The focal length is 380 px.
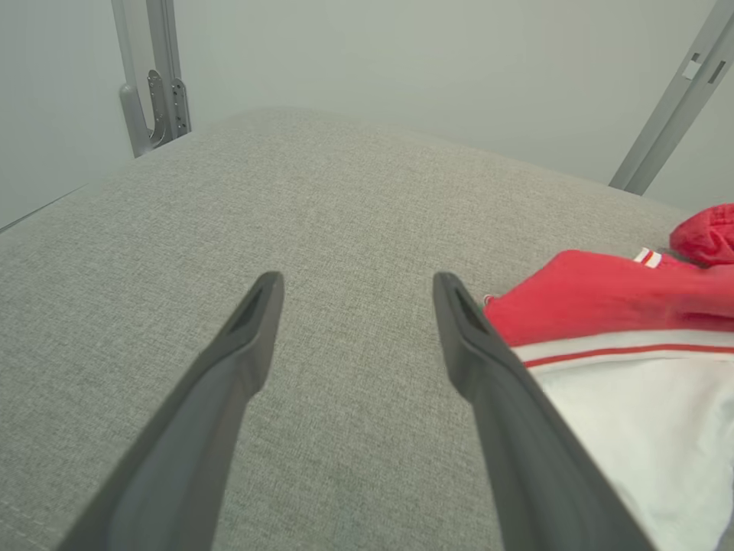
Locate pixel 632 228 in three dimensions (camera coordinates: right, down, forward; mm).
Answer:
(232, -41, 333)

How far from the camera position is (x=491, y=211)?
0.311 metres

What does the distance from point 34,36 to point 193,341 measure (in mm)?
625

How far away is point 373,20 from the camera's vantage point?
613 millimetres

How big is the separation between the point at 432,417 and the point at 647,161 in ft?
2.405

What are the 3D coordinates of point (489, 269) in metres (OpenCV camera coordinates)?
(0.082, -0.004, 0.255)

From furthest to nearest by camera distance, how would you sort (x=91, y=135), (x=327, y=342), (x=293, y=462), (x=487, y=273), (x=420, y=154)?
(x=91, y=135) → (x=420, y=154) → (x=487, y=273) → (x=327, y=342) → (x=293, y=462)

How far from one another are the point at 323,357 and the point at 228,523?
7.9 centimetres

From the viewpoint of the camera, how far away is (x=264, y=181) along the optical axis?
29.4 cm

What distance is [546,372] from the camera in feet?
0.635

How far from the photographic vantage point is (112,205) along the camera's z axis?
0.813 feet

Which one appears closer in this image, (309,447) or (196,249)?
(309,447)

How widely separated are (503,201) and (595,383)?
0.579ft

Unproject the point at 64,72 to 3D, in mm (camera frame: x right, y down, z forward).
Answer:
(-482, -325, 545)

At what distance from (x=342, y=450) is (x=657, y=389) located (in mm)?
164

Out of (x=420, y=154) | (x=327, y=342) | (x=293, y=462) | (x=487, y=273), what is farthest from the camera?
(x=420, y=154)

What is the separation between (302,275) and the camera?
0.224m

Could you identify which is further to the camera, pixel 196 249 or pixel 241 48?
pixel 241 48

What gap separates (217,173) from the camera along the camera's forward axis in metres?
0.296

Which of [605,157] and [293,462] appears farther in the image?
[605,157]

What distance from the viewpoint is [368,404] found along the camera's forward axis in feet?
0.582

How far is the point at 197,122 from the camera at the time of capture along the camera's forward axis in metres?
0.806

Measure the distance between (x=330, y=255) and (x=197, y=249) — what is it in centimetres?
8.3
